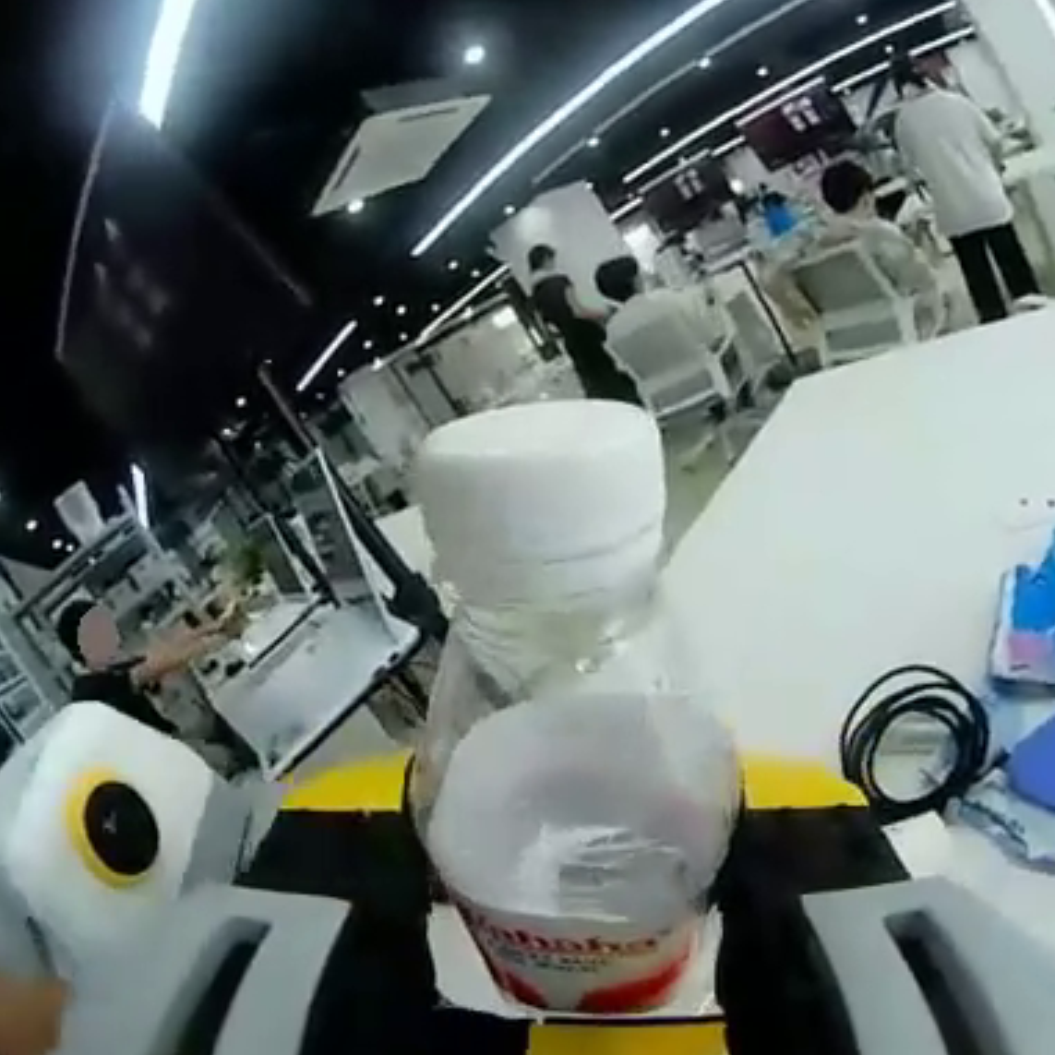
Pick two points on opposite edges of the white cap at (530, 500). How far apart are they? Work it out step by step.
Real size ≈ 3.5 cm
Edge pixels: (421, 510), (663, 488)
Apparent size = √((663 - 421)² + (510 - 488)²) = 243 px
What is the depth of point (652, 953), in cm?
7.6
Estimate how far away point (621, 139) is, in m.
5.253
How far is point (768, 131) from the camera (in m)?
2.610
